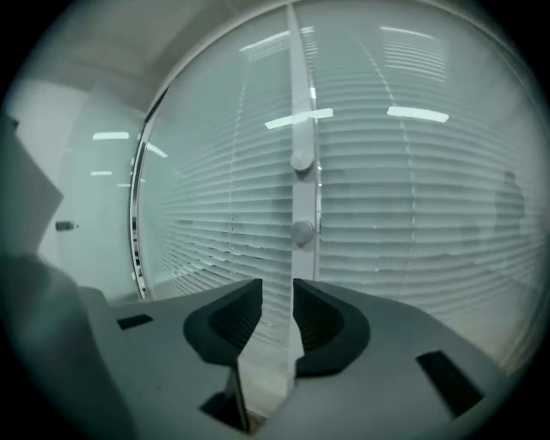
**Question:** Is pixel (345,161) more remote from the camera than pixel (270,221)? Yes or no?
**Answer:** no

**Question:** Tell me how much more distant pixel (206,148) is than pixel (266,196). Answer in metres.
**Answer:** around 0.089 m

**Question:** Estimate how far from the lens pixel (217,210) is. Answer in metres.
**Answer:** around 0.325 m

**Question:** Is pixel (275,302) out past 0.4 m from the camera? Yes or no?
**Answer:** no

